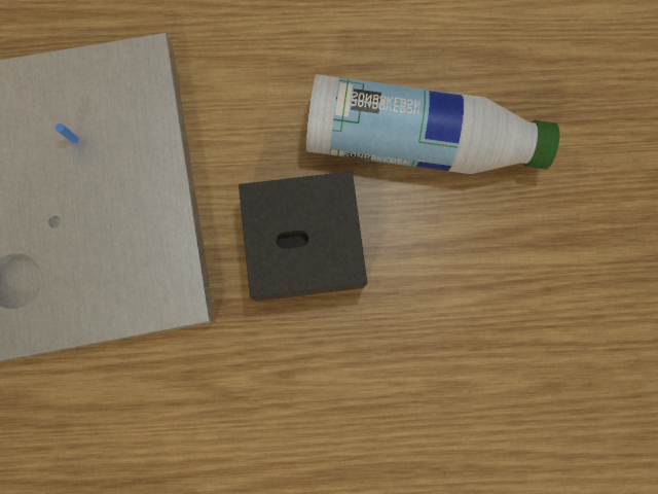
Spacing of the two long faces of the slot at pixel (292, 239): 1.0 cm
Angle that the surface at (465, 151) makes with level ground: 47 deg
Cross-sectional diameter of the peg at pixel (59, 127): 0.6 cm
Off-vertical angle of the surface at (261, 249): 90 deg
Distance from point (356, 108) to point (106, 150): 16.5 cm
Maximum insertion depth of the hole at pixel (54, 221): 0.4 cm
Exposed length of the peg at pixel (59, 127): 2.1 cm
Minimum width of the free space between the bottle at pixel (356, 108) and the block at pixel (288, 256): 1.3 cm
